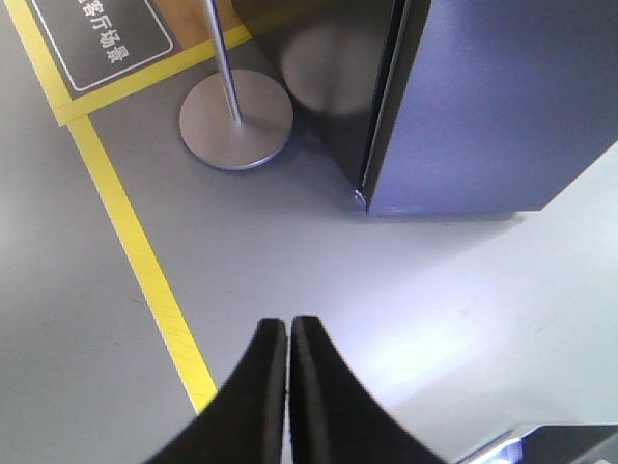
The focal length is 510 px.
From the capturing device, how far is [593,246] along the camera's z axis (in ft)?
3.72

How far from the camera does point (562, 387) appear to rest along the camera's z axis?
40.76 inches

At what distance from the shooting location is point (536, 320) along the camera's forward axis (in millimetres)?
1079

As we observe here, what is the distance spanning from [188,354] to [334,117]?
0.57 meters

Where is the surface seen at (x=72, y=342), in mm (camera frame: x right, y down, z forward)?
(-502, 233, 1071)

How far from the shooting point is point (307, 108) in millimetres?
1171

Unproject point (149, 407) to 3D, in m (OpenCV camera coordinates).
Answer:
(-0.319, 0.351, 1.023)

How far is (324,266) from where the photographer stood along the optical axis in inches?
44.09

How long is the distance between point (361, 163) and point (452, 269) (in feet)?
1.03

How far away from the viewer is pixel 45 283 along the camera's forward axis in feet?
3.66

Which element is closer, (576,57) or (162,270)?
(576,57)

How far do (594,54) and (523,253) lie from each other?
22.27 inches

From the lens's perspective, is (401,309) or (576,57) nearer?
(576,57)

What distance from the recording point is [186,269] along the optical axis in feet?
3.68

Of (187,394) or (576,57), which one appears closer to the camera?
(576,57)

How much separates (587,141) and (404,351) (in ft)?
1.69

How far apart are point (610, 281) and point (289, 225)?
0.69 meters

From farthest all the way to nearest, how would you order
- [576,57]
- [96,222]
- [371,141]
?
1. [96,222]
2. [371,141]
3. [576,57]

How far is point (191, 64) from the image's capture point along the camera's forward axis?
1.30m

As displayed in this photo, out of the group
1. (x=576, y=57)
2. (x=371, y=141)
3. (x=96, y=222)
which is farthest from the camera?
(x=96, y=222)

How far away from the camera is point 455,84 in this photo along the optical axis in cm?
70.7

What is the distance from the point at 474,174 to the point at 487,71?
296 millimetres

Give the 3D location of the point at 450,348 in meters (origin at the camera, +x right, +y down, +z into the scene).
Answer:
(0.287, 0.237, 1.063)
